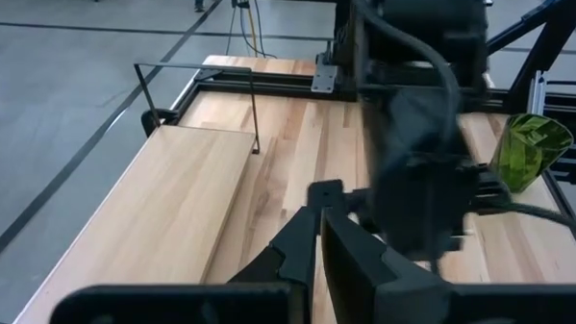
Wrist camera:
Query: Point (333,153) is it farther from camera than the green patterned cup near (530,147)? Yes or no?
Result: Yes.
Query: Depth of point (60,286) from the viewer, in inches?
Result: Approximately 16.0 in.
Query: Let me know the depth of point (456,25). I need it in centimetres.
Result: Approximately 21.3 cm.
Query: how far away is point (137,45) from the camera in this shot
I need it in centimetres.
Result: Approximately 306.2 cm.
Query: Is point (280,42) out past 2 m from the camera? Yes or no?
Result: Yes.
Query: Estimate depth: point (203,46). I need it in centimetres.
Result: Approximately 302.5 cm.
